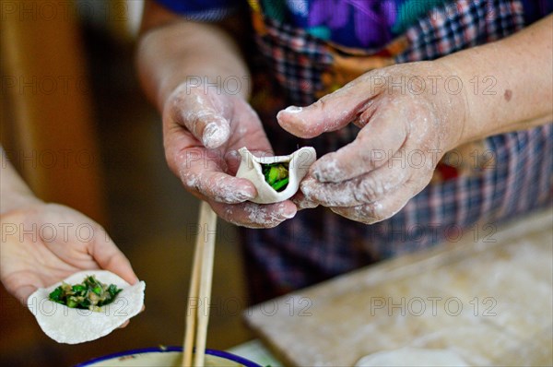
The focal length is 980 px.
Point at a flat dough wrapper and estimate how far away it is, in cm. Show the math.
Position in the image: (86, 319)
Edge pixels: (37, 320), (143, 298)
Size in pixels = √((143 - 37)² + (320 - 298)²) = 108 px
True size ≈ 8.3 cm
Depth = focal length · true size / size in pixels = 980 · 8.3 / 108 = 75.3 cm
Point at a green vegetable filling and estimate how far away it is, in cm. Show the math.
Position in the image: (85, 294)
Edge pixels: (50, 296), (122, 290)
Size in pixels = √((122 - 50)² + (296 - 290)²) = 72 px
True size ≈ 5.8 cm
Depth = focal length · true size / size in pixels = 980 · 5.8 / 72 = 78.9 cm
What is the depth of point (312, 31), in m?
0.914
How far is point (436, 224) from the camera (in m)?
1.016
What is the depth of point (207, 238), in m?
0.767
